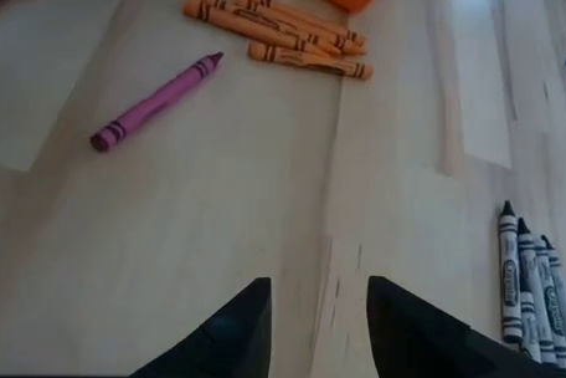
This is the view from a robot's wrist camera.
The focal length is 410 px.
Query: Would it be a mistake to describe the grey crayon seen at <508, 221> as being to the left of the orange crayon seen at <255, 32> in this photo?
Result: Yes
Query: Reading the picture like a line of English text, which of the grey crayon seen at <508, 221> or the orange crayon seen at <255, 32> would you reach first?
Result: The orange crayon
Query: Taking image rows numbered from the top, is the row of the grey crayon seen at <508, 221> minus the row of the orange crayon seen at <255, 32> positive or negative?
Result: Positive
